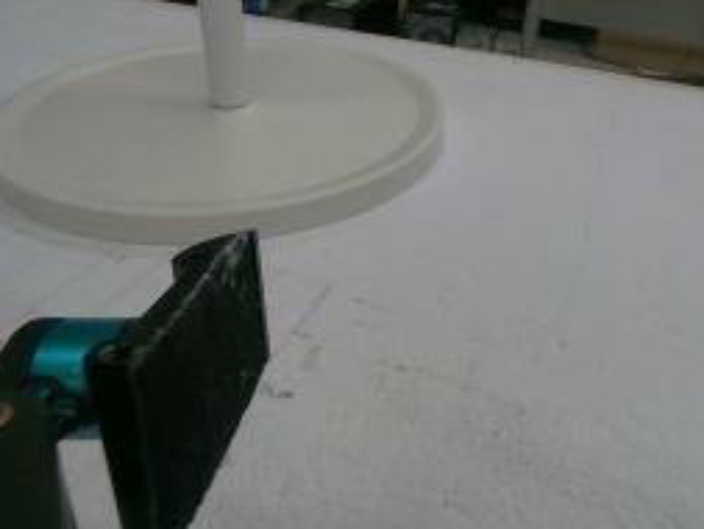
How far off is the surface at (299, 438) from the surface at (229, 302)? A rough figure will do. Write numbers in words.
Eighty-four millimetres
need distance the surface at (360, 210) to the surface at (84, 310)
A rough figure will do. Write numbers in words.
One hundred one millimetres
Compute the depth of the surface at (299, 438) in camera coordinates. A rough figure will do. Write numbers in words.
One hundred fifty-five millimetres
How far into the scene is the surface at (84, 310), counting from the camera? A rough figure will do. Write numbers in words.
One hundred ninety-six millimetres
